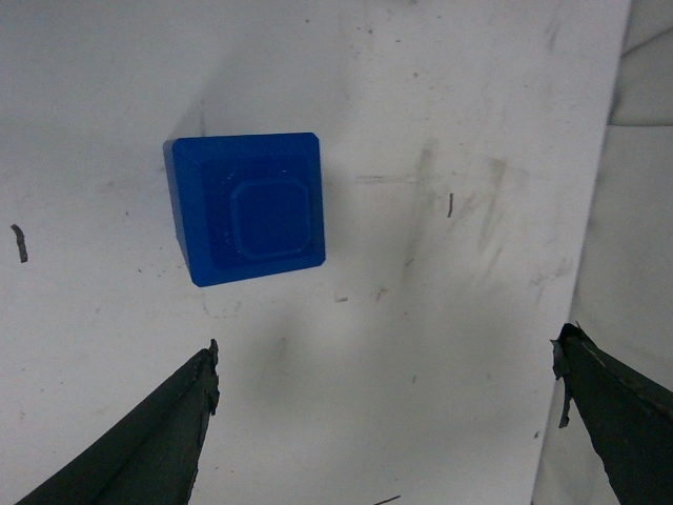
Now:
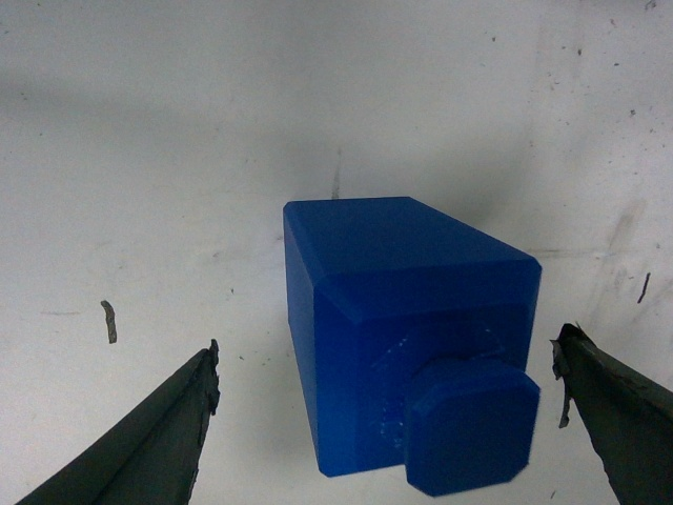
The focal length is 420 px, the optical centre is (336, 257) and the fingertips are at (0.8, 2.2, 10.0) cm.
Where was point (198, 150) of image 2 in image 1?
[87, 99]
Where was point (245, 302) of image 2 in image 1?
[139, 223]
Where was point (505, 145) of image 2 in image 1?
[328, 97]
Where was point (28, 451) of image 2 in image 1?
out of view
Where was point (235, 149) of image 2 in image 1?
[118, 99]
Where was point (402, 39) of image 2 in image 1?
[238, 20]
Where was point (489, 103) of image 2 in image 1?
[311, 67]
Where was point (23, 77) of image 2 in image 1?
out of view
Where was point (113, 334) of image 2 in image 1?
[23, 254]
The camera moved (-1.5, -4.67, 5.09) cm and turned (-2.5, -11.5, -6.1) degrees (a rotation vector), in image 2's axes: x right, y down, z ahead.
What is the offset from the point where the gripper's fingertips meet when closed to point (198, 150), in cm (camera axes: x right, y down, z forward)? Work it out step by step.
In image 1: (87, 99)
Lens distortion: small
With the camera's turn undone = (87, 99) rotated by (2.5, 11.5, 6.1) degrees = (204, 73)
Disparity in y = 73 − 150 = -77 px
Pixels from centre = 73 − 257 = -184 px
Depth = (focal length × move down − pixels from centre × move ahead) ÷ disparity = (420 × (-4.67) − (-184) × 5.09) ÷ (-77) = (-1961.4 − (-936.56)) ÷ (-77) = -1024.84 ÷ (-77) = 13.3 cm
Right of the camera = (x − centre x) × depth ÷ focal length = (198 − 336) × 13.3 ÷ 420 = -4.4 cm
Down from the camera = (y − centre y) × depth ÷ focal length = (150 − 257) × 13.3 ÷ 420 = -3.4 cm
From the fingertips = (right, down, depth) − fingertips = (-4.4, -3.4, 13.3) − (0.8, 2.2, 10.0) = (-5.2, -5.6, 3.3) cm
Would the fingertips close on that exact spot? no
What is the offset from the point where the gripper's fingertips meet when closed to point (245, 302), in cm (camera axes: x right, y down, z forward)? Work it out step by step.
In image 1: (139, 223)
Lens distortion: small
With the camera's turn undone = (139, 223) rotated by (2.5, 11.5, 6.1) degrees = (239, 192)
Disparity in y = 192 − 302 = -110 px
Pixels from centre = 192 − 257 = -65 px
Depth = (focal length × move down − pixels from centre × move ahead) ÷ disparity = (420 × (-4.67) − (-65) × 5.09) ÷ (-110) = (-1961.4 − (-330.85)) ÷ (-110) = -1630.55 ÷ (-110) = 14.8 cm
Right of the camera = (x − centre x) × depth ÷ focal length = (245 − 336) × 14.8 ÷ 420 = -3.2 cm
Down from the camera = (y − centre y) × depth ÷ focal length = (302 − 257) × 14.8 ÷ 420 = 1.6 cm
From the fingertips = (right, down, depth) − fingertips = (-3.2, 1.6, 14.8) − (0.8, 2.2, 10.0) = (-4.0, -0.6, 4.8) cm
Would the fingertips close on that exact spot? no
